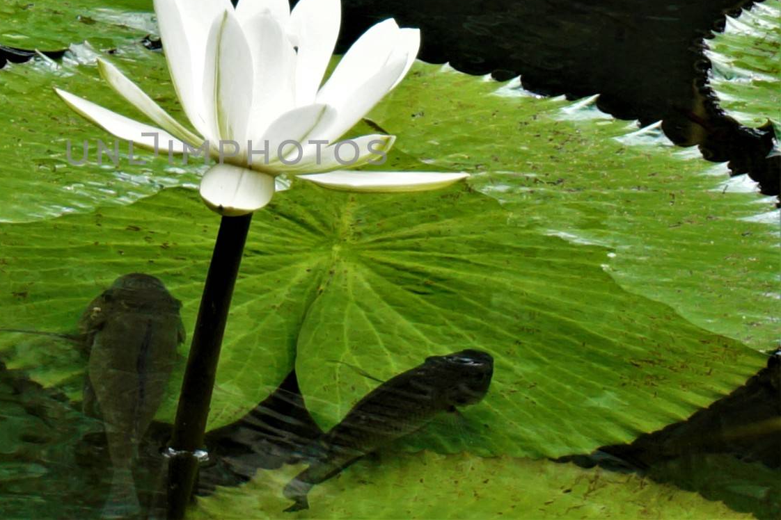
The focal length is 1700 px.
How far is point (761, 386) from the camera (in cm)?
63.1
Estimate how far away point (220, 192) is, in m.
0.505
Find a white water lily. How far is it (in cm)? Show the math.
Position in the image: (264, 89)
Edge pixels: (101, 62), (465, 175)
Span in pixels = √((465 - 101)² + (175 - 62)²) = 381 px
Physical span ≈ 11.9 cm
Distance = focal length · physical span / span in pixels = 1700 · 11.9 / 381 = 53.1 cm
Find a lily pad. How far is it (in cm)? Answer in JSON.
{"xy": [344, 269], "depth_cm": 65.3}
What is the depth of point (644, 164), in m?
0.741
